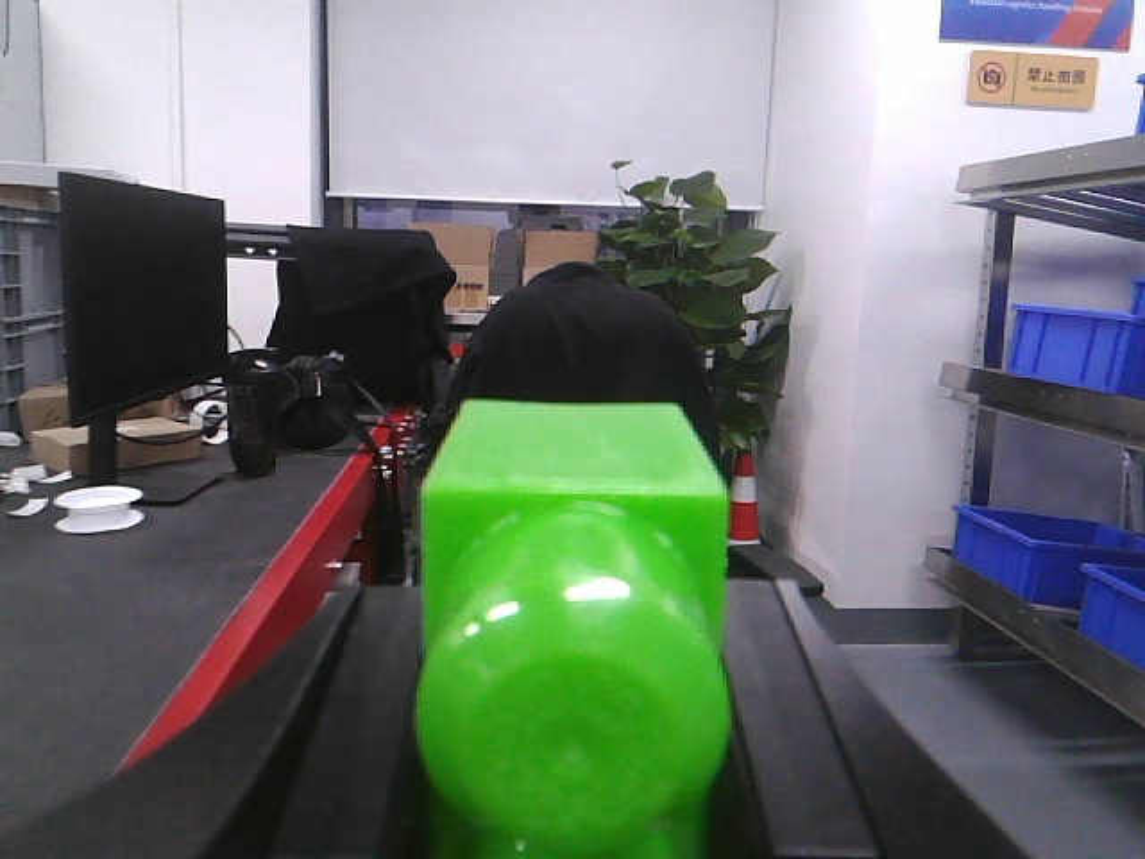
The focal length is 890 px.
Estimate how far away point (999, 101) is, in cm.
272.4
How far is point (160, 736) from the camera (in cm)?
73.1
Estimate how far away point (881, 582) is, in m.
2.876
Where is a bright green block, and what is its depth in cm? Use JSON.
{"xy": [573, 537], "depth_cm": 8.3}
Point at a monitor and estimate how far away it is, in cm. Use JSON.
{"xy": [138, 294], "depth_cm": 151.8}
